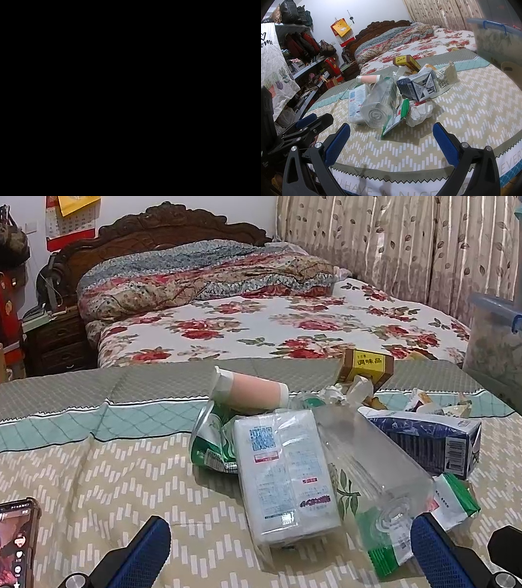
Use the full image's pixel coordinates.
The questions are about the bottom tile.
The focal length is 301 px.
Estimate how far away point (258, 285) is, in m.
1.402
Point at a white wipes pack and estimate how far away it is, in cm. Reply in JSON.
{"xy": [284, 476], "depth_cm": 20.7}
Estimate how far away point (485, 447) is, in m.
0.364
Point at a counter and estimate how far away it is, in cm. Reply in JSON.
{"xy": [56, 481], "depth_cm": 23.2}
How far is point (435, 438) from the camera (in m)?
0.240
